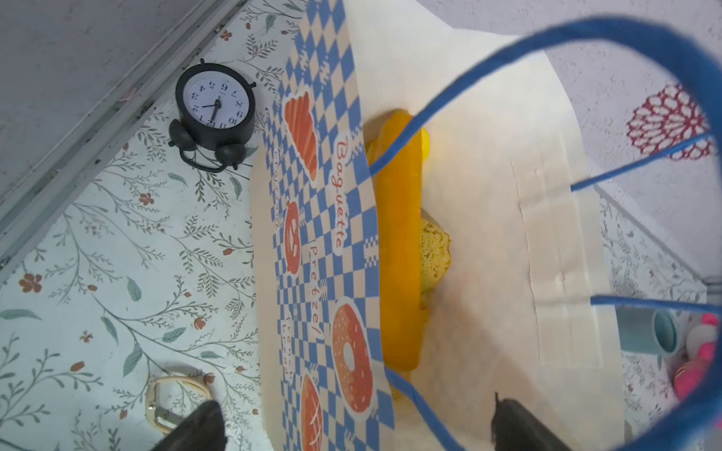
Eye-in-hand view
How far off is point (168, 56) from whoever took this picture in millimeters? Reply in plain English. Around 430mm.
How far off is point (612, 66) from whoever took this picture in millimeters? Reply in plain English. Around 513mm.
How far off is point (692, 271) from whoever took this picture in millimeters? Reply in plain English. Around 742mm.
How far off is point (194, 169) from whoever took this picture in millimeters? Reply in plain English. Around 376mm.
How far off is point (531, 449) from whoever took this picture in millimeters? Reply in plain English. Around 71mm.
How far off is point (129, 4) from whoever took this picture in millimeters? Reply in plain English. Around 369mm.
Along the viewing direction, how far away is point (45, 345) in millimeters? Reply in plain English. About 289mm from the camera.
